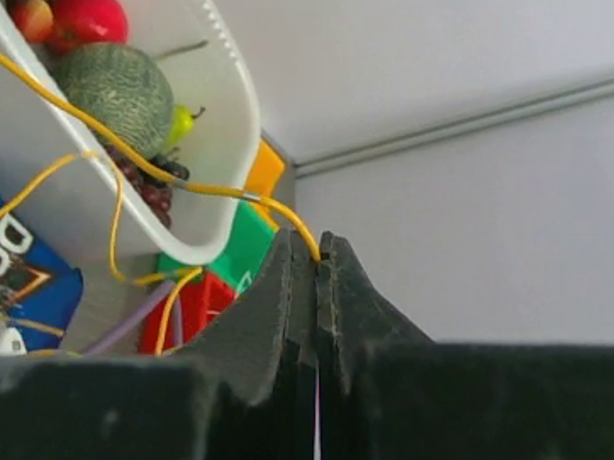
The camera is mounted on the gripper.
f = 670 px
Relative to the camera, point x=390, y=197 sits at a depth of 44 inches.
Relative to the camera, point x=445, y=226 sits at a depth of 42 inches.
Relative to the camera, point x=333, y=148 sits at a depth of 47 inches.
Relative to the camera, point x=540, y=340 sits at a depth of 36 inches.
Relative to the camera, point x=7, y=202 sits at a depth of 21 inches.
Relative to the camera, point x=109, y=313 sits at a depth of 26 inches.
